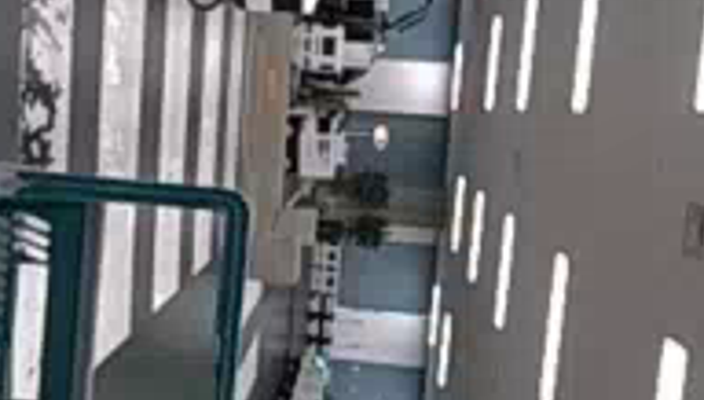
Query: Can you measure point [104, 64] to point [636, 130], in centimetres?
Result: ~339.4cm
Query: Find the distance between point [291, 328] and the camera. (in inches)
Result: 520.5in or so.
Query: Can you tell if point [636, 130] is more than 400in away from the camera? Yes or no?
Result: no
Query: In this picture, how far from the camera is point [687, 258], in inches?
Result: About 165.4in from the camera.
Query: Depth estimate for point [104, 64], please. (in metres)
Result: The camera is 3.041m from point [104, 64].
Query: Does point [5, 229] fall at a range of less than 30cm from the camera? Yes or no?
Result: no
